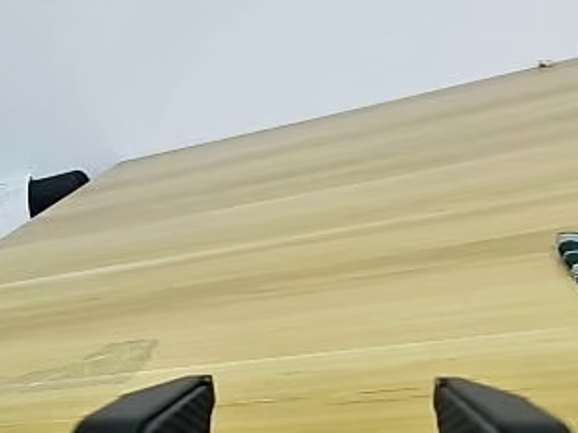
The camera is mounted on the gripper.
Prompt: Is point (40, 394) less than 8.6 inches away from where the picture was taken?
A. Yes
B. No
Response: B

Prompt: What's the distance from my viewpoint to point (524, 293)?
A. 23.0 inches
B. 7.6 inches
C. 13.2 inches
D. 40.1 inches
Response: C

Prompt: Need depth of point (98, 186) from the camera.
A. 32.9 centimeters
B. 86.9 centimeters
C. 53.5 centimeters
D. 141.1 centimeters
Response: B

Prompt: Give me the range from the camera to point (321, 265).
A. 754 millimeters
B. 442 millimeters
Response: B

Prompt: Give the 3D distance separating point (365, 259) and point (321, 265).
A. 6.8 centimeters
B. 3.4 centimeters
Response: B

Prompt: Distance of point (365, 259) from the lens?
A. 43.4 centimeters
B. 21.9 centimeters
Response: A

